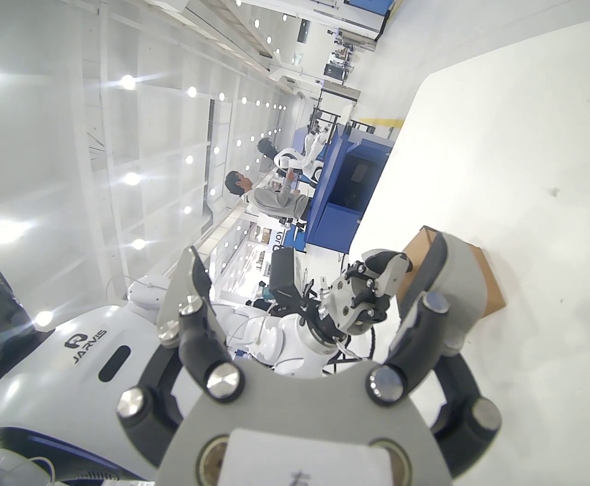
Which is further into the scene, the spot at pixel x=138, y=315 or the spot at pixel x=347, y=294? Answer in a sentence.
It would be the spot at pixel x=138, y=315.

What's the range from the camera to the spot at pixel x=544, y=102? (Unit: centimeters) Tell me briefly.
Close to 23.8 cm.

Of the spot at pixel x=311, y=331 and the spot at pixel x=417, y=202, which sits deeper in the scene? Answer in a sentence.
The spot at pixel x=417, y=202 is the more distant one.

